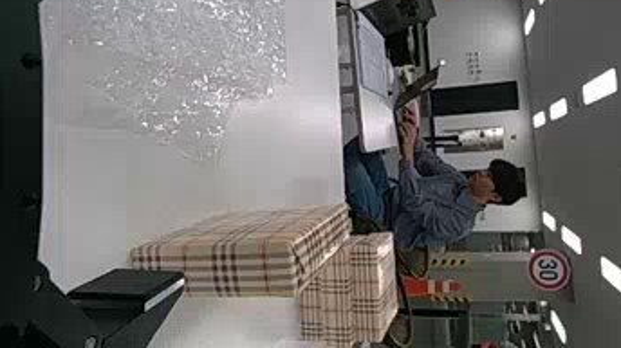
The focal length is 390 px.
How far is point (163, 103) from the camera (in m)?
0.27
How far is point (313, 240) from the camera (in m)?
0.23
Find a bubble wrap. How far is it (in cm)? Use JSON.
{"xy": [132, 80], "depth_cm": 24.4}
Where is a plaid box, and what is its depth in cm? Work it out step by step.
Position in the image: (251, 253)
Edge pixels: (132, 263), (336, 249)
Span in pixels = √((336 - 132)² + (263 - 249)²) = 204 px
Actual span ≈ 12.2 cm
Depth = focal length × actual span / span in pixels = 390 × 12.2 / 204 = 23.3 cm
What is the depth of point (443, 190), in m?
1.94
